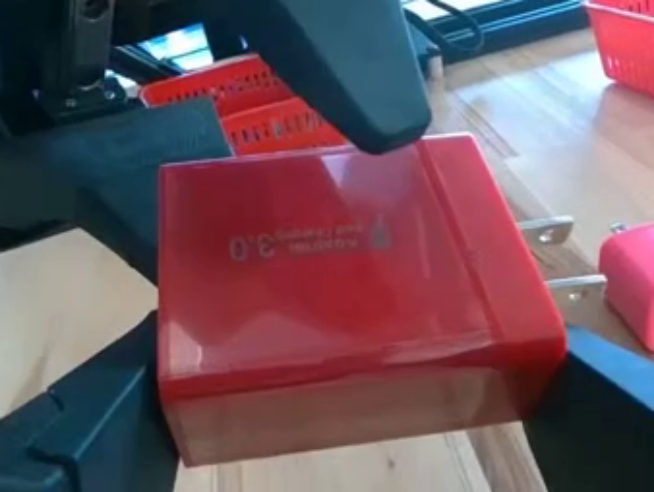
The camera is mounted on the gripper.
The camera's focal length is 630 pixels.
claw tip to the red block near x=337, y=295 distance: 2.2 centimeters
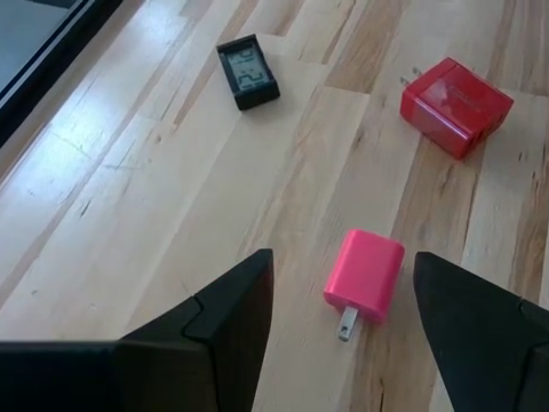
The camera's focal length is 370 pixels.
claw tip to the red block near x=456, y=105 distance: 17.7 centimeters
